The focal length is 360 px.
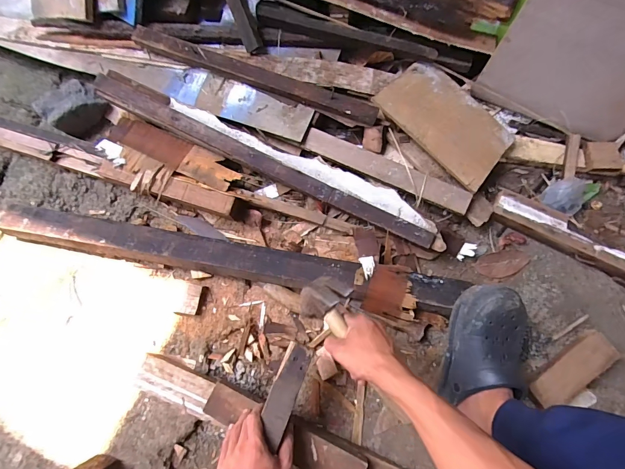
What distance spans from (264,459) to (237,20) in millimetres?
794

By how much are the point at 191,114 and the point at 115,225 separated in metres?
0.263

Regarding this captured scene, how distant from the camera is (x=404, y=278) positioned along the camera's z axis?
0.656 m

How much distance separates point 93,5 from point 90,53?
95 millimetres

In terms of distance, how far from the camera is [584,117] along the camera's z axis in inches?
29.10

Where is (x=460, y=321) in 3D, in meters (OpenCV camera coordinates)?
(0.247, 0.144, 0.593)

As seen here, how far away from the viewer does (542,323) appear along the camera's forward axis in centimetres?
70.0

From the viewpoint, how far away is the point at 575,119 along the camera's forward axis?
2.443 feet

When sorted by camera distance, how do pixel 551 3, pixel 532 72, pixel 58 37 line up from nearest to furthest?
pixel 551 3
pixel 532 72
pixel 58 37

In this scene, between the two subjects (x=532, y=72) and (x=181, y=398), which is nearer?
(x=181, y=398)

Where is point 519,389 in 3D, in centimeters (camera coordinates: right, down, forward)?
(32.4, 24.3, 55.8)

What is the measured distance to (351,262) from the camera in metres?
0.684

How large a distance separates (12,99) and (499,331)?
117.3cm

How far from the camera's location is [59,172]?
802 mm

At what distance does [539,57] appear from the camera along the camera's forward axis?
68.6 cm

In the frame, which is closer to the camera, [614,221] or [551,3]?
[551,3]

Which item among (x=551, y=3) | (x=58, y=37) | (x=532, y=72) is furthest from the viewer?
(x=58, y=37)

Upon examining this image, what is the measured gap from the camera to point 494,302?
560 mm

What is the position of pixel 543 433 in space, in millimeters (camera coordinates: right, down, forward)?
(297, 256, 459)

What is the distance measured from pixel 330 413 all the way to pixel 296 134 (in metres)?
0.543

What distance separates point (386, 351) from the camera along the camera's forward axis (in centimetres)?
43.3

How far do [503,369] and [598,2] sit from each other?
0.634m

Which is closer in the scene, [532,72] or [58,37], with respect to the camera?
[532,72]
